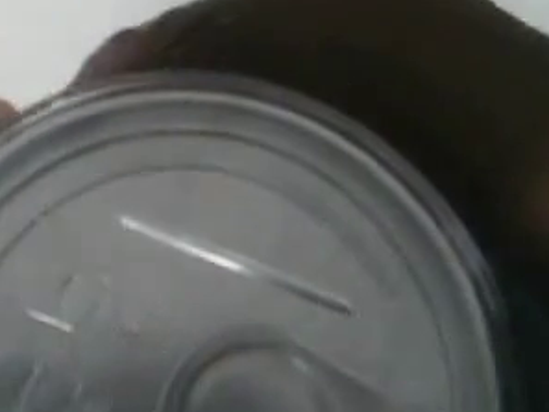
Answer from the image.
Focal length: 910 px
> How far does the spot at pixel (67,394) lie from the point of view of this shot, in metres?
0.085 metres
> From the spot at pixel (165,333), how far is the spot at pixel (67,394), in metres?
0.011 metres
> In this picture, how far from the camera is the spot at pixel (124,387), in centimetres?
8.6 centimetres
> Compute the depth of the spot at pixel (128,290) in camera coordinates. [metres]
0.090 metres
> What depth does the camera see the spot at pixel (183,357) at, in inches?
3.4 inches
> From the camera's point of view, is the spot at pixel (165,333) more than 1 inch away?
Yes
